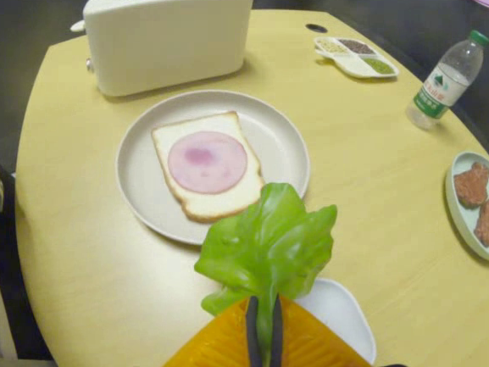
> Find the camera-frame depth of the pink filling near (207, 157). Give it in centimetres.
About 28 centimetres.
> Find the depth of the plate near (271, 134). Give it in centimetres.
About 33 centimetres.
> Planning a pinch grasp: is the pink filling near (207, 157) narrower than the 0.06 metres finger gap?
No.
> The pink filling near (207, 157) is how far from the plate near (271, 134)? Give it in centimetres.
Roughly 9 centimetres.
